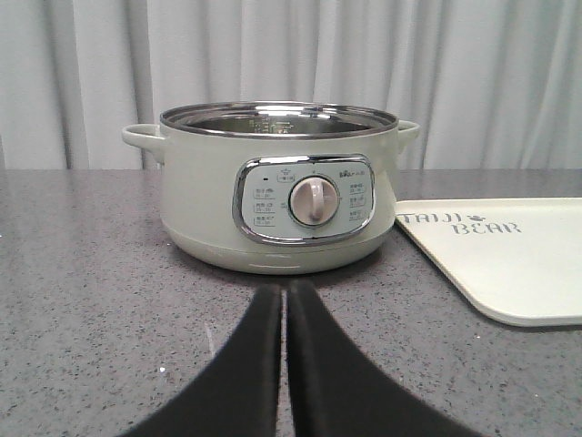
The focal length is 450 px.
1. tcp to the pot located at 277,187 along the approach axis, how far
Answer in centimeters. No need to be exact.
Around 23 centimeters to go.
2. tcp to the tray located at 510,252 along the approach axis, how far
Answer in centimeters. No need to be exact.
Around 31 centimeters to go.
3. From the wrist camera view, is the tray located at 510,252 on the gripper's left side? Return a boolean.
false
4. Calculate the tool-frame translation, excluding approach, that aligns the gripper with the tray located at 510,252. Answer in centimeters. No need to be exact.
It's 24 centimeters right and 15 centimeters down.
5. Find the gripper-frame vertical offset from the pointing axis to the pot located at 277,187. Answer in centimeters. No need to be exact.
Move 5 centimeters down.
